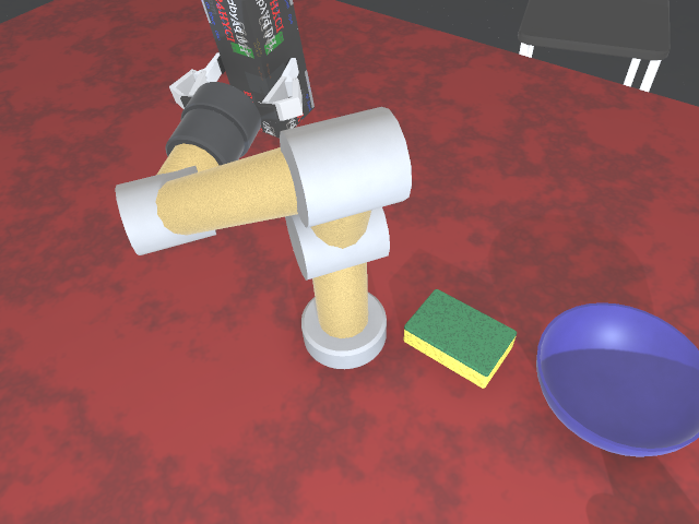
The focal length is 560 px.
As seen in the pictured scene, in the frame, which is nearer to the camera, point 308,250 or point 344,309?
point 308,250

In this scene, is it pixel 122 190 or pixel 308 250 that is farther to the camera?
pixel 122 190

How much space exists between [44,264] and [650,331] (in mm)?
757

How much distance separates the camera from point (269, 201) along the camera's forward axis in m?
0.455

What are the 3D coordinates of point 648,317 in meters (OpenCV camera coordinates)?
(0.315, 0.058, 0.594)

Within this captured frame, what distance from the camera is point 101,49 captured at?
3.814 feet

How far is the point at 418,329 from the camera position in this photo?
632 millimetres

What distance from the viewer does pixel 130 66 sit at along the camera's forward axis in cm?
111.3

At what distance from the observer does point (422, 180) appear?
2.777 ft

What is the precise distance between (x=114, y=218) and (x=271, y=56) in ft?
1.104

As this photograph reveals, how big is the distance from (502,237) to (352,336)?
27.3 centimetres

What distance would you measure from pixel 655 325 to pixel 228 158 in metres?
0.489

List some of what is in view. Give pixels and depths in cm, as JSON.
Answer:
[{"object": "sponge", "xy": [460, 337], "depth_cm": 62.2}, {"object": "bowl", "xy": [620, 379], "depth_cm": 61.0}]

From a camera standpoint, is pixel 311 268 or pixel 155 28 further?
pixel 155 28

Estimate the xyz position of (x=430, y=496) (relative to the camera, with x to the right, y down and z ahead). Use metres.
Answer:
(0.078, 0.225, 0.541)

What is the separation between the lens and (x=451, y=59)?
3.532 ft

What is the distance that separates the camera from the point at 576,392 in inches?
23.68

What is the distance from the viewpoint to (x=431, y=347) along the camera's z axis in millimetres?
625
